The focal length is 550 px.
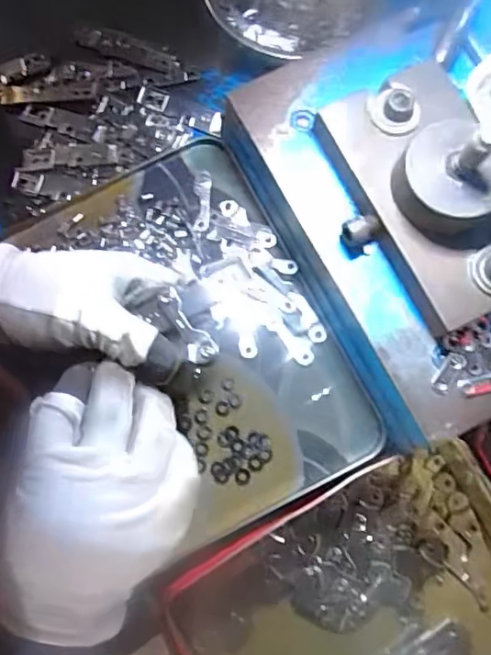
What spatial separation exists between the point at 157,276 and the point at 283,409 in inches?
5.07

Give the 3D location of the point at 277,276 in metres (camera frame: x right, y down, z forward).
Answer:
(0.021, -0.036, 0.382)

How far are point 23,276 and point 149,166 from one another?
14.8 centimetres

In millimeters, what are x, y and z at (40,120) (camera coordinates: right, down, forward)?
(-176, -177, 452)

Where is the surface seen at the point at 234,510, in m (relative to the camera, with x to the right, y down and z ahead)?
(-0.008, 0.118, 0.354)

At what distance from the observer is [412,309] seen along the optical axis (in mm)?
336

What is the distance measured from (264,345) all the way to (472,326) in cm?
12.6

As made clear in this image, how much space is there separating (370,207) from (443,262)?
54mm

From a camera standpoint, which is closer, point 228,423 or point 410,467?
point 228,423

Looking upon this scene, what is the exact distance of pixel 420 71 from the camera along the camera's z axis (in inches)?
14.18

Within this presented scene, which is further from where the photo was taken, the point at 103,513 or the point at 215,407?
the point at 215,407

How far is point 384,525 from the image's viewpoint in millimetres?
400

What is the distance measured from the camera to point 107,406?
0.25m

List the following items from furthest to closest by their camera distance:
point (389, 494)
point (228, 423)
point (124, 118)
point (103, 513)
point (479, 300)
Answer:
point (124, 118) > point (389, 494) > point (228, 423) > point (479, 300) > point (103, 513)

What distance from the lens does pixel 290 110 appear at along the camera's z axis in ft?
1.21

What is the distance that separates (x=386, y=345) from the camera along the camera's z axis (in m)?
0.33

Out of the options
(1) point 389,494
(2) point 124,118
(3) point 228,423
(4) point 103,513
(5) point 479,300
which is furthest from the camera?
(2) point 124,118

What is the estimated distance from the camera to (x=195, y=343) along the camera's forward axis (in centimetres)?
29.7

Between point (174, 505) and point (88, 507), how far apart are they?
0.04 meters

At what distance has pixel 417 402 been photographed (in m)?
0.33

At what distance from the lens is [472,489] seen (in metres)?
0.41

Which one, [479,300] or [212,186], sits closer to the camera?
[479,300]

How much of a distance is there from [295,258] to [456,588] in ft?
0.84
